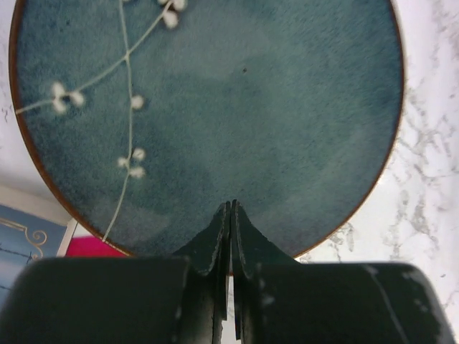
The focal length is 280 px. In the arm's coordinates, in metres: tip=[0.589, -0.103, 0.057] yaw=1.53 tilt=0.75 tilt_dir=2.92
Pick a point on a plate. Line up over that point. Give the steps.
Plate: pixel (161, 111)
Where the gripper would land: (223, 195)
Error right in the picture ≈ -0.035 m
Error up in the picture ≈ 0.052 m
Picture right, in the arm's axes = (cos(yaw), sin(yaw)) = (cos(1.53), sin(1.53)) = (0.041, 0.999)
Picture up, in the arm's axes = (-sin(yaw), cos(yaw)) = (-0.999, 0.041)
Move = error right · picture right + error up · picture up = -0.035 · (0.041, 0.999) + 0.052 · (-0.999, 0.041) = (-0.053, -0.033) m
Goal = tip + move = (0.589, -0.103) + (-0.053, -0.033) = (0.536, -0.136) m
Distance to move = √((-0.053)² + (-0.033)²) = 0.062 m
Lined up before moving (within 0.02 m)? 0.062 ≥ 0.02, so no
